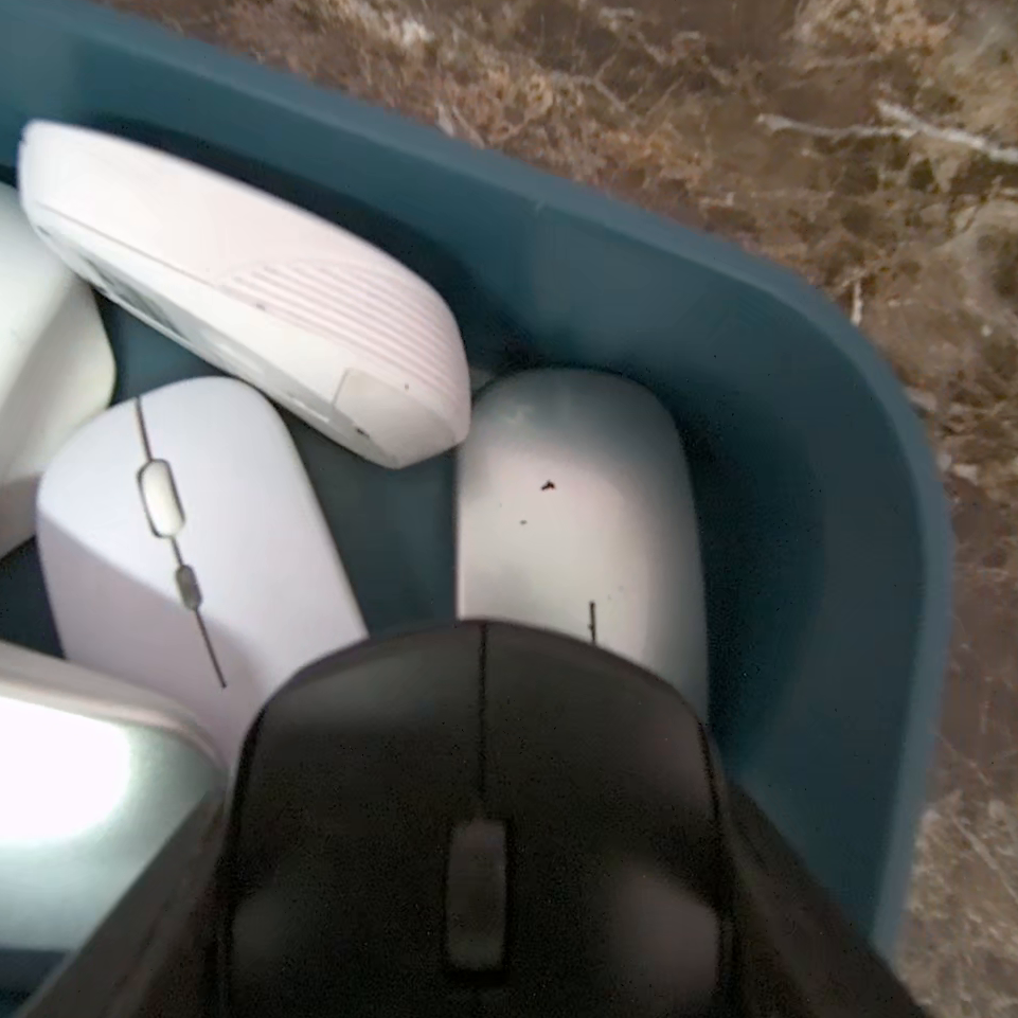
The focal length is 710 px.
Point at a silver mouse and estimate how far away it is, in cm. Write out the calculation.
Location: (577, 541)
Edges: (457, 545), (698, 543)
Size in pixels = √((698 − 457)² + (545 − 543)²) = 241 px
Real size ≈ 5.4 cm
Distance from the camera = focal length × real size ÷ size in pixels = 710 × 5.4 ÷ 241 = 15.9 cm
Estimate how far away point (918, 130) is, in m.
0.210
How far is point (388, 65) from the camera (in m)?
0.194
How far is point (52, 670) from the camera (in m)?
0.127
